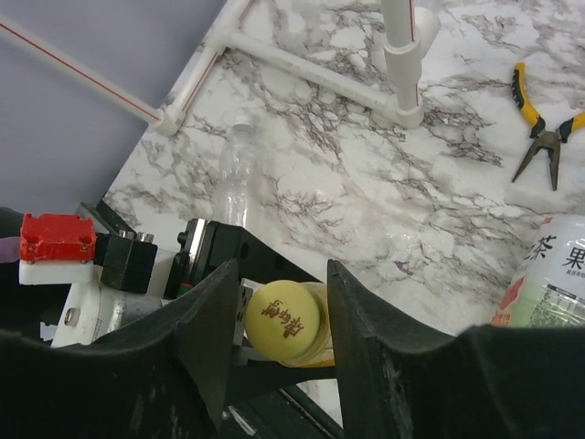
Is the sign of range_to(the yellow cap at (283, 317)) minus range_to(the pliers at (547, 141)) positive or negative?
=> Negative.
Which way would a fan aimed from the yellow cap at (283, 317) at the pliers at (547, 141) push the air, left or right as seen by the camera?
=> Right.
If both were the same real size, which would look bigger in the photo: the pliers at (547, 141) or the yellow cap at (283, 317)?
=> The yellow cap.
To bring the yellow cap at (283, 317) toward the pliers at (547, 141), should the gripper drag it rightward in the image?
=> Yes.
